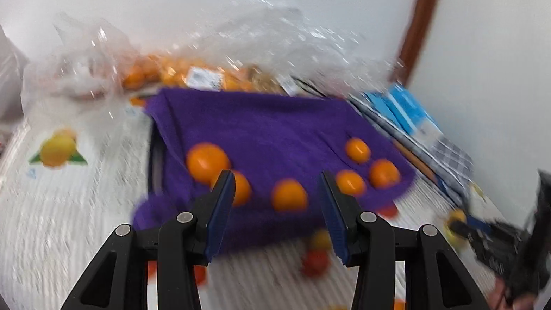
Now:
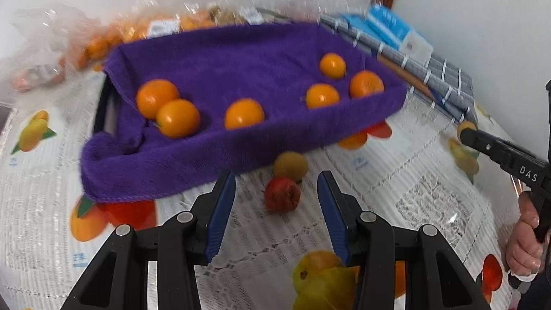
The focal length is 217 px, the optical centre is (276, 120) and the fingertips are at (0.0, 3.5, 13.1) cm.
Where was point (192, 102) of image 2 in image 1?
[240, 172]
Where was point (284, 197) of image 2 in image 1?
[313, 265]
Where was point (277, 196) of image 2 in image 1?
[308, 264]
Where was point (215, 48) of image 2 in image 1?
[255, 114]
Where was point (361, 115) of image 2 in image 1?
[378, 201]
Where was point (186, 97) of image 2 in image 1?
[234, 165]
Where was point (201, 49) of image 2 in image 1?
[242, 112]
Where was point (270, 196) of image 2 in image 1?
[303, 264]
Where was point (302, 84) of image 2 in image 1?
[331, 166]
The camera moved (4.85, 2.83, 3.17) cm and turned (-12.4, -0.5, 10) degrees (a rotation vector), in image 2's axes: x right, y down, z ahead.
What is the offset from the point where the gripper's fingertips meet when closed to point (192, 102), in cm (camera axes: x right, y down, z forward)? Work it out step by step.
Match in image 1: (240, 172)
Lens distortion: small
With the camera's turn undone = (240, 172) rotated by (12.4, 0.5, -10) degrees = (248, 129)
Shift in x = 248 − 192 = 56 px
Pixels from centre = 248 − 276 = -28 px
Depth = (focal length × move right − pixels from centre × move ahead) ÷ shift = (217 × 4.85 − (-28) × 3.17) ÷ 56 = (1052.45 − (-88.76)) ÷ 56 = 1141.21 ÷ 56 = 20.4 cm
Right of the camera ≈ -8.3 cm
Down from the camera ≈ -1.8 cm
From the fingertips = (right, down, depth) − fingertips = (-8.3, -1.8, 20.4) − (0.0, 3.5, 13.1) = (-8.3, -5.3, 7.3) cm
If I closed now, would that point be between the fingertips? no
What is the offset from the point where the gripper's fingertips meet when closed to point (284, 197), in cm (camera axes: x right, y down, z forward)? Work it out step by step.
Match in image 1: (313, 265)
Lens distortion: too large to triangulate
Depth ≈ 13.1 cm
Right of the camera ≈ 0.5 cm
Down from the camera ≈ 4.9 cm
From the fingertips = (right, down, depth) − fingertips = (0.5, 4.9, 13.1) − (0.0, 3.5, 13.1) = (0.5, 1.4, 0.0) cm
If I closed now, would that point be between the fingertips? maybe
